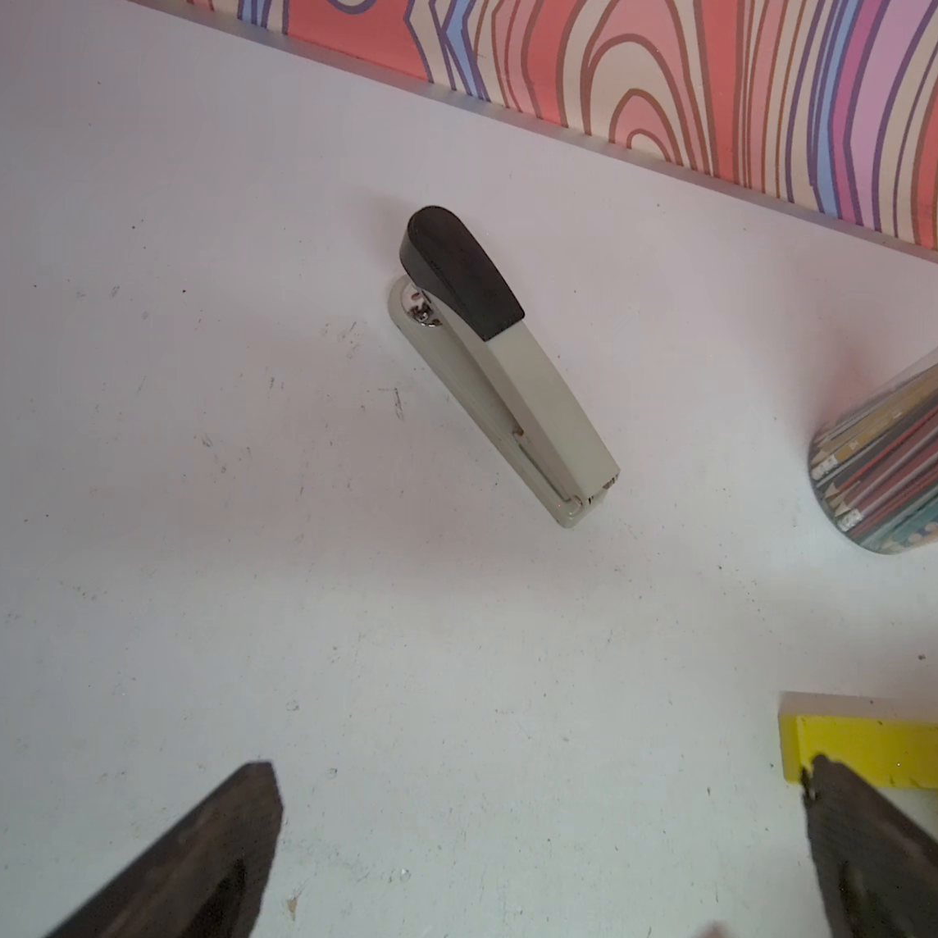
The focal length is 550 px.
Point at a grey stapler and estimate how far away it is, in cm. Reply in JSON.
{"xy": [455, 309], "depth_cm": 24.2}
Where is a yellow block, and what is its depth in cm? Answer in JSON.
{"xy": [898, 753], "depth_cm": 26.2}
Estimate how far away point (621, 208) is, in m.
0.359
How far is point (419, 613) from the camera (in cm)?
24.1
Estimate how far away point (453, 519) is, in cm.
25.9
